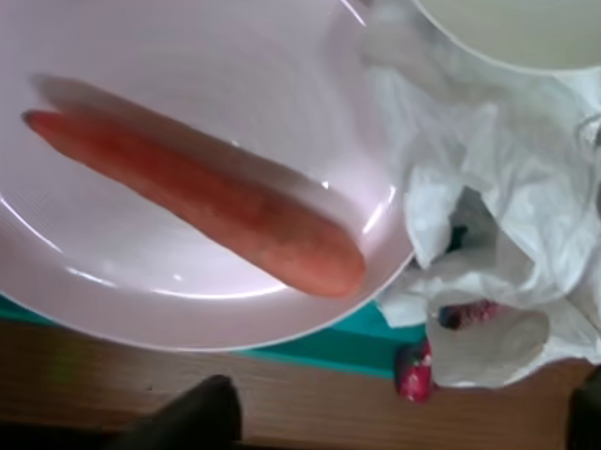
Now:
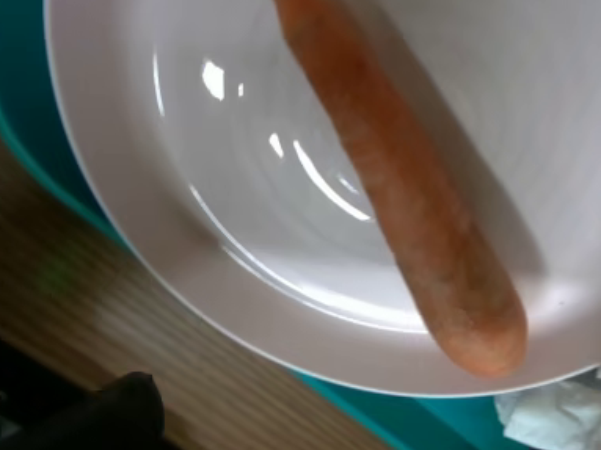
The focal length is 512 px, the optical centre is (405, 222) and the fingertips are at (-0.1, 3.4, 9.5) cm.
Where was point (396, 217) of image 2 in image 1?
[202, 222]
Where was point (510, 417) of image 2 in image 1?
[384, 313]
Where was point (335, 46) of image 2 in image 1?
[90, 141]
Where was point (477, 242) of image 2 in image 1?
[271, 212]
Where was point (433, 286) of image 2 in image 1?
[260, 254]
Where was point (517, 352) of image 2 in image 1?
[350, 270]
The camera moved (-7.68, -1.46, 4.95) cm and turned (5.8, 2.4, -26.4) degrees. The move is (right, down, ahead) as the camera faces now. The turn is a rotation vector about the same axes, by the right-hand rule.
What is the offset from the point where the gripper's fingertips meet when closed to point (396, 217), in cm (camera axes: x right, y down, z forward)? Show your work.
In image 1: (202, 222)
Lens distortion: small
With the camera's turn undone = (202, 222) rotated by (-5.8, -2.4, 26.4) degrees = (188, 176)
Parallax in x = 188 - 396 = -208 px
Pixels from centre = 188 - 405 = -217 px
Depth = (focal length * move right - pixels from centre * move ahead) / parallax = (512 * (-7.68) - (-217) * 4.95) / (-208) = (-3932.16 - (-1074.15)) / (-208) = -2858.01 / (-208) = 13.7 cm
Right of the camera = (x - centre x) * depth / focal length = (396 - 405) * 13.7 / 512 = -0.2 cm
Down from the camera = (y - centre y) * depth / focal length = (217 - 222) * 13.7 / 512 = -0.1 cm
Offset = (right, down, depth) - fingertips = (-0.2, -0.1, 13.7) - (-0.1, 3.4, 9.5) = (-0.1, -3.5, 4.2) cm
Between the fingers? no
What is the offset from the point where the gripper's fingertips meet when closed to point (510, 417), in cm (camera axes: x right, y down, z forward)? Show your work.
In image 1: (384, 313)
Lens distortion: small
With the camera's turn undone = (384, 313) rotated by (-5.8, -2.4, 26.4) degrees = (311, 342)
Parallax in x = 311 - 510 = -199 px
Pixels from centre = 311 - 405 = -94 px
Depth = (focal length * move right - pixels from centre * move ahead) / parallax = (512 * (-7.68) - (-94) * 4.95) / (-199) = (-3932.16 - (-465.3)) / (-199) = -3466.86 / (-199) = 17.4 cm
Right of the camera = (x - centre x) * depth / focal length = (510 - 405) * 17.4 / 512 = 3.6 cm
Down from the camera = (y - centre y) * depth / focal length = (417 - 222) * 17.4 / 512 = 6.6 cm
Offset = (right, down, depth) - fingertips = (3.6, 6.6, 17.4) - (-0.1, 3.4, 9.5) = (3.7, 3.2, 7.9) cm
Between the fingers? no
